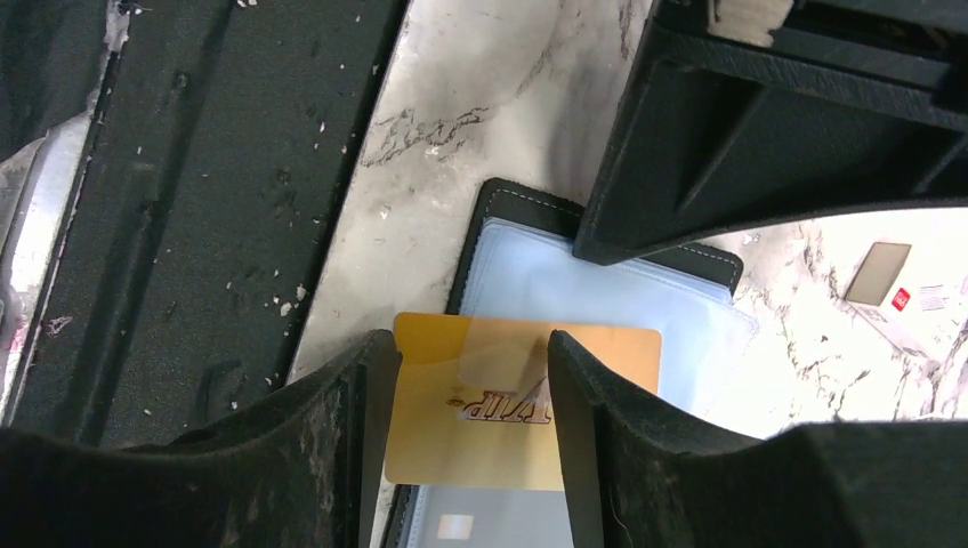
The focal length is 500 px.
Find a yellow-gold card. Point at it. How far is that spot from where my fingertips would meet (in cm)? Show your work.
Where the fingertips would meet: pixel (469, 340), depth ≈ 14.9 cm
Yellow-gold card: pixel (472, 425), depth ≈ 15.8 cm
Ahead = object depth − fingertip depth = 15.8 − 14.9 = 0.9 cm
Right of the fingertips ≈ 0.0 cm
Down from the fingertips ≈ 2.8 cm
Total distance = √(ahead² + right² + down²) = √(0.9² + 0.0² + 2.8²) = 2.9 cm
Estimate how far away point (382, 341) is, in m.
0.133
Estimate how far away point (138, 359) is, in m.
0.133
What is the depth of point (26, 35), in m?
0.115
